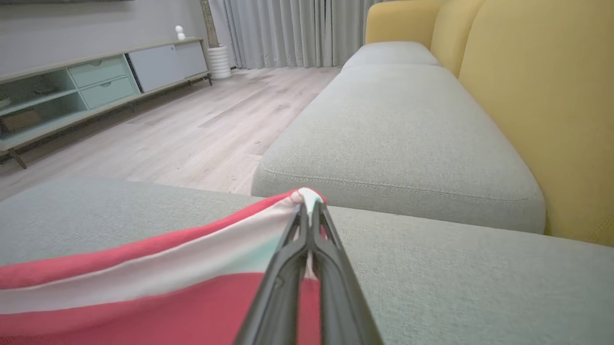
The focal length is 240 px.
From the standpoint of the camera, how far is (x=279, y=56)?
11.073ft

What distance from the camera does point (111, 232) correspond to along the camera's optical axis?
297 millimetres

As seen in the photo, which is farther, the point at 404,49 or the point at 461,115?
the point at 404,49

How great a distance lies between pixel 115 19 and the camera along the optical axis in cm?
199.7

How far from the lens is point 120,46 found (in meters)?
2.076

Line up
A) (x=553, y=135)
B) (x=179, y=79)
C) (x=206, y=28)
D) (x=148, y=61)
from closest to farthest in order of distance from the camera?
1. (x=553, y=135)
2. (x=148, y=61)
3. (x=179, y=79)
4. (x=206, y=28)

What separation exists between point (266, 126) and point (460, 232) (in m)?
1.473

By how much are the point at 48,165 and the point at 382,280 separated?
204.9 centimetres

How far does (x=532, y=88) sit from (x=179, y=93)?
2.987 meters

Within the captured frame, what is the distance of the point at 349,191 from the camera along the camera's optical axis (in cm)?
43.7

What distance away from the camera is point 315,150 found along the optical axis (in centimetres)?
49.9

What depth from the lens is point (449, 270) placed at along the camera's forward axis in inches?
8.99

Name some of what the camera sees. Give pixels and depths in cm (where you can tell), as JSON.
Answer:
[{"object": "wooden floor", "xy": [192, 120], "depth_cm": 182.3}, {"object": "low cabinet", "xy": [95, 81], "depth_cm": 165.7}, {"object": "garment", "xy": [143, 297]}]

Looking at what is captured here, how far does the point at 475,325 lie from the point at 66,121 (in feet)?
7.483

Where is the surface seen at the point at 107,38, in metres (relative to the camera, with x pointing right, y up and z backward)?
(-1.739, 1.338, -1.967)

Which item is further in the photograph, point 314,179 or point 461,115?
point 461,115

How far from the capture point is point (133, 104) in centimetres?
234.1

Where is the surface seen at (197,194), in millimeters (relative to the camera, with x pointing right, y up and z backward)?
(-175, -4, -378)
